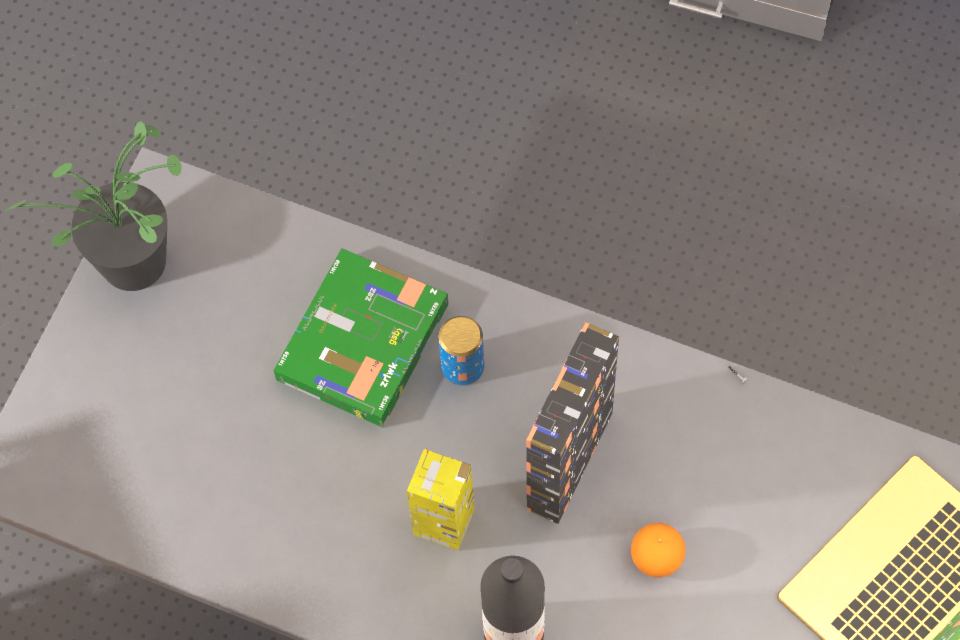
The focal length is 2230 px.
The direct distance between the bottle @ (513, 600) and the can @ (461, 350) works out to 0.45 metres.
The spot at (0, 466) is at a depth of 3.38 metres.
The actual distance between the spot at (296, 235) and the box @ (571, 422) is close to 0.68 metres.
